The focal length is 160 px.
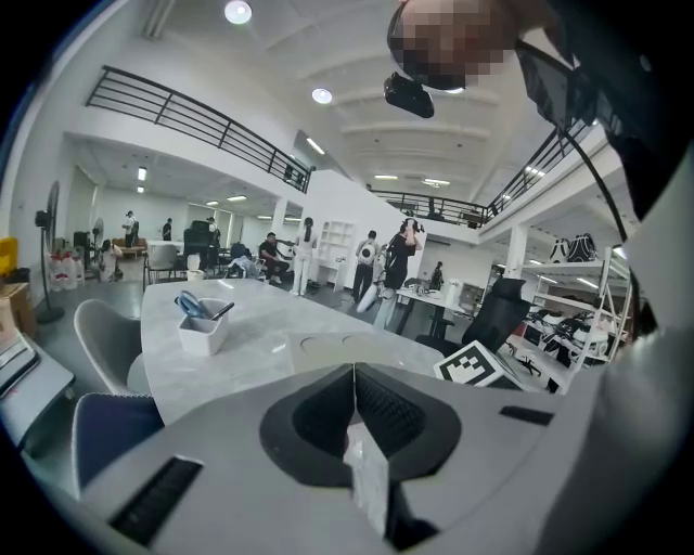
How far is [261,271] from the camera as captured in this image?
11.416 ft

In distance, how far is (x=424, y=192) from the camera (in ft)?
23.718

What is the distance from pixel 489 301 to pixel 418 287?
0.702 metres

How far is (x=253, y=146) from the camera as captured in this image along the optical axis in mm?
3068

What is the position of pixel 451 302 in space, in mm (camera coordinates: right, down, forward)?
(1024, 236, 1519)

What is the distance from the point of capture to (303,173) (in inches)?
195.02

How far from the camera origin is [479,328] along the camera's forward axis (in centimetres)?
111.6

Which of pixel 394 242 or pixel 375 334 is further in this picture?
pixel 394 242

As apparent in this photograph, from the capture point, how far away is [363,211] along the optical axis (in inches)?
166.80

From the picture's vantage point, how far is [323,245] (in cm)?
463.8

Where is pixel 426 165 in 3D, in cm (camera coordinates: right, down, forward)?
(310.2, -477.7, 560.6)

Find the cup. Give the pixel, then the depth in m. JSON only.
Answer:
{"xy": [202, 326], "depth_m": 0.301}

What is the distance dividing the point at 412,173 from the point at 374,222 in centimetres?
446.9

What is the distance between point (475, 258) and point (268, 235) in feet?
20.899

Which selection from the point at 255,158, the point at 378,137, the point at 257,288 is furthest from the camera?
the point at 378,137

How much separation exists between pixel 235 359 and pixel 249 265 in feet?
8.024

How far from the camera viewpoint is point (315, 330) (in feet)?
1.778

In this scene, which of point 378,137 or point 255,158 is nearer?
point 255,158
